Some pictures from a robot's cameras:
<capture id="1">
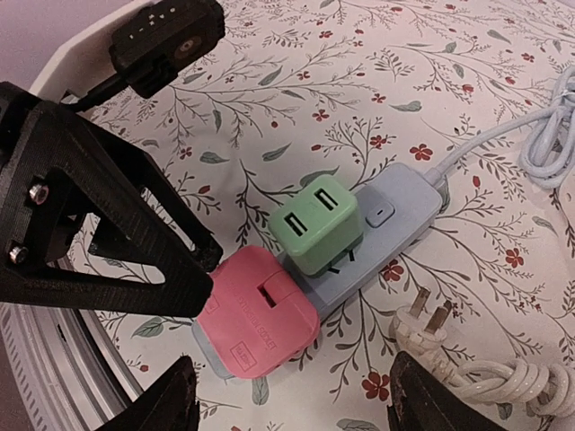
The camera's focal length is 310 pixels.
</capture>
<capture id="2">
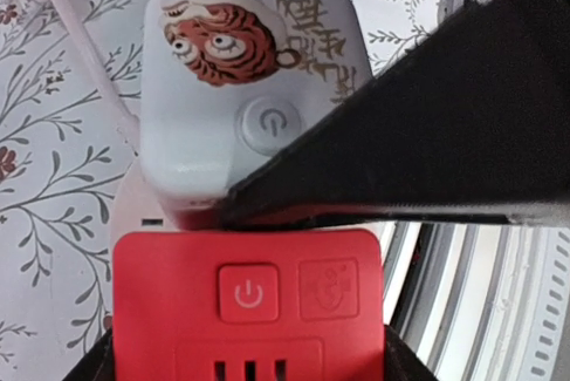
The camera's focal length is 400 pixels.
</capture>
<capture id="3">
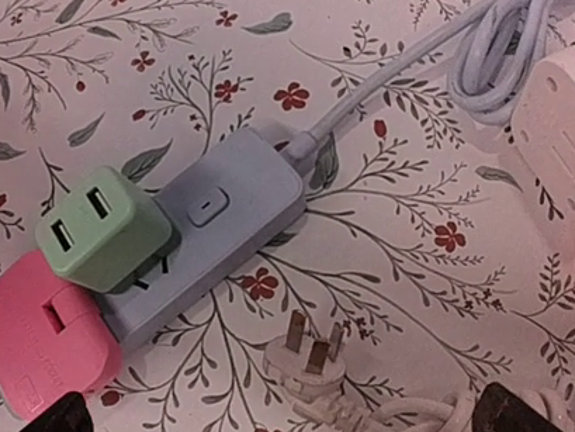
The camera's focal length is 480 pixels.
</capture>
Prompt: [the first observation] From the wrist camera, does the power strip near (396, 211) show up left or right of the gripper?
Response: right

